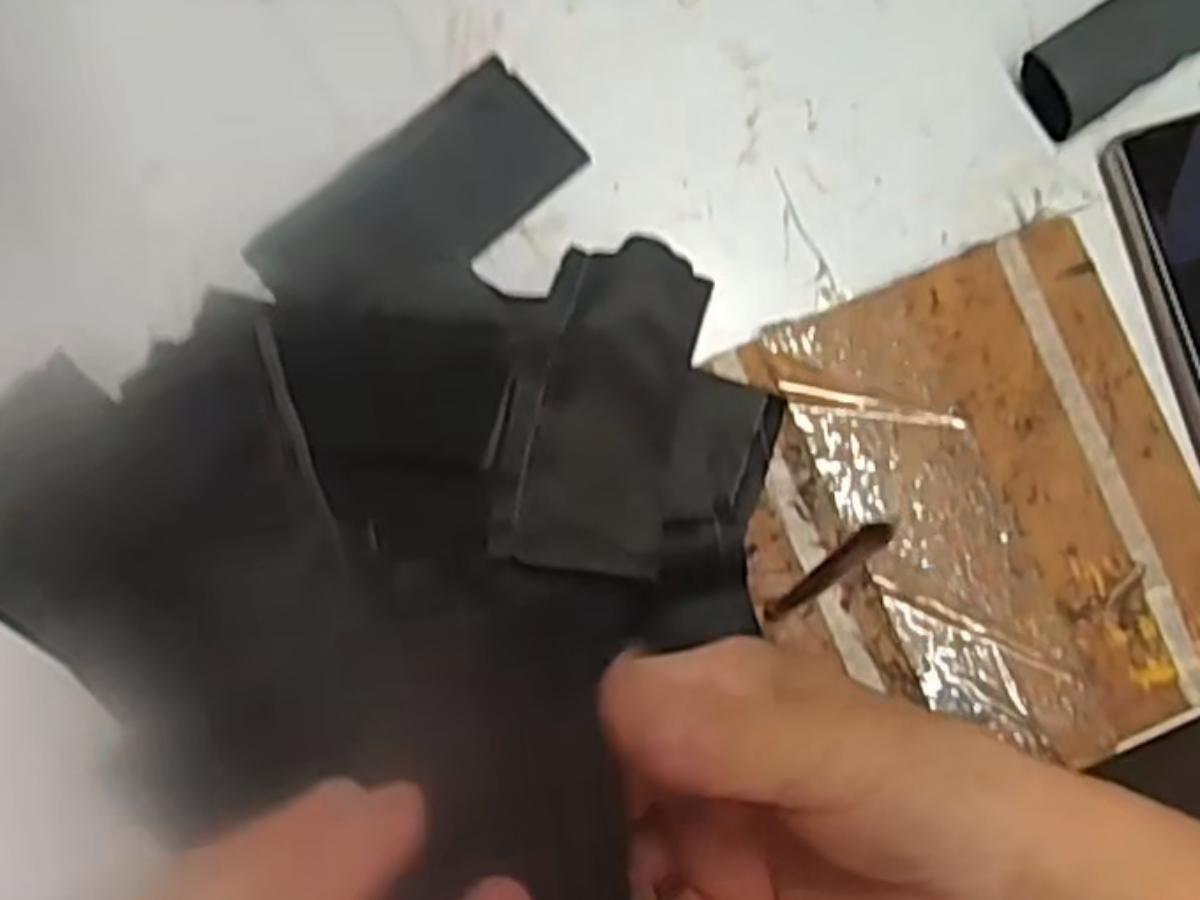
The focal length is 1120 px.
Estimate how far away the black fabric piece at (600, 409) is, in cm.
36.7
